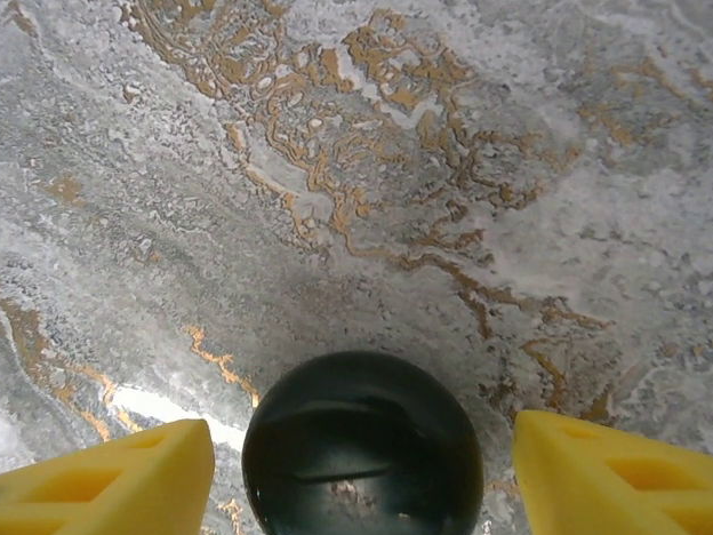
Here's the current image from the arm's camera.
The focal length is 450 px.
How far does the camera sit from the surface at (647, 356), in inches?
3.5 in.
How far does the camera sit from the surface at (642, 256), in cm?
Depth: 8.5 cm.
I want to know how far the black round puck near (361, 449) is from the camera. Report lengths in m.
I'd say 0.080 m.
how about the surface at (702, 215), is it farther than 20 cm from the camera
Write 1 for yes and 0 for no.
0
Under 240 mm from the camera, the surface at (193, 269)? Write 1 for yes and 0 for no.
1
